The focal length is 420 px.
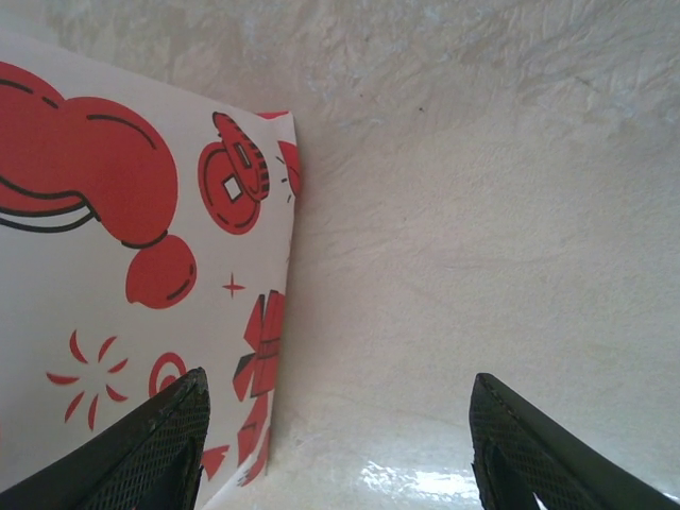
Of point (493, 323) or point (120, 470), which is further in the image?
point (493, 323)

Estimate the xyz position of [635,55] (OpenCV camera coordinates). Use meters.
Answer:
(0.100, -0.066, 0.140)

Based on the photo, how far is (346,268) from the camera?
8.09 inches

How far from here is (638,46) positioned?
0.139 m

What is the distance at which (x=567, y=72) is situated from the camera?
5.92 inches

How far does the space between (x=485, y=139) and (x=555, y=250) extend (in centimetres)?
5.1

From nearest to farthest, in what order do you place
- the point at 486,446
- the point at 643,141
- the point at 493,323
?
the point at 486,446, the point at 643,141, the point at 493,323

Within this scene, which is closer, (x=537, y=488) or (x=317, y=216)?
(x=537, y=488)

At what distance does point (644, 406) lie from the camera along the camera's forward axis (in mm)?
146

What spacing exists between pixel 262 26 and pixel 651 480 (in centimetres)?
26.2

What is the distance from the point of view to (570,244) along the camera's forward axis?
0.154 meters

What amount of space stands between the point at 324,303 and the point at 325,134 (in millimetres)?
84

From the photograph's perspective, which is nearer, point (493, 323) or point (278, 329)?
point (493, 323)

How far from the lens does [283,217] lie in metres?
0.200

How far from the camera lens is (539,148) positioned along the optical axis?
157 millimetres

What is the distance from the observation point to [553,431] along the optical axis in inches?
2.70

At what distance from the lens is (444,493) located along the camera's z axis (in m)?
0.187

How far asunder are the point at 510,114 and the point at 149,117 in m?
0.131

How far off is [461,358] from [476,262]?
42mm

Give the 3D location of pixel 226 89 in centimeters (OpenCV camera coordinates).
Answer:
(-6.3, -9.3, 23.9)

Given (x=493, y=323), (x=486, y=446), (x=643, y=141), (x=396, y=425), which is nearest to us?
(x=486, y=446)

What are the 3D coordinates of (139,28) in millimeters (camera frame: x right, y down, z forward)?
(-131, -149, 275)

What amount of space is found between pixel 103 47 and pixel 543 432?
354 mm
